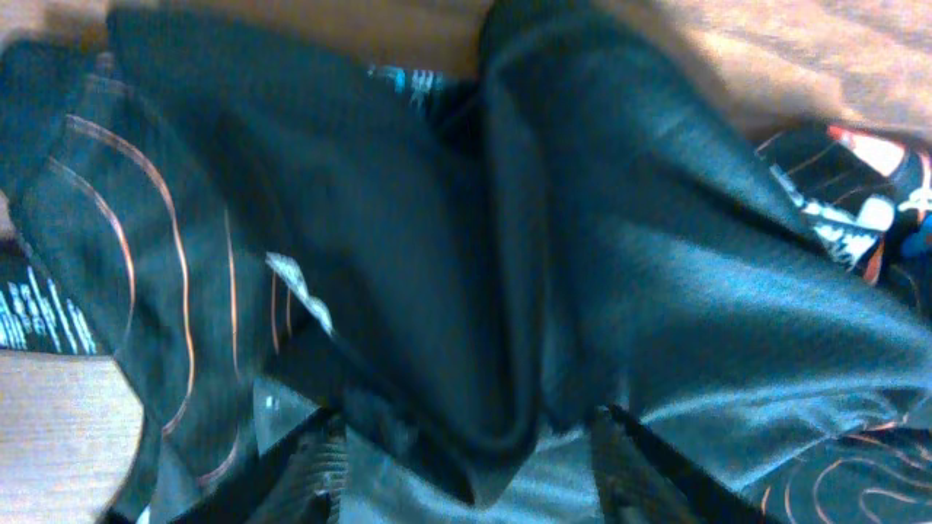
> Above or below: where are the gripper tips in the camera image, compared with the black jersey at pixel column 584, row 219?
Below
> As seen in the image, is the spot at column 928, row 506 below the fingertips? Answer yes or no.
Yes
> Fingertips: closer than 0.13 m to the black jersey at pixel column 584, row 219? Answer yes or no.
Yes
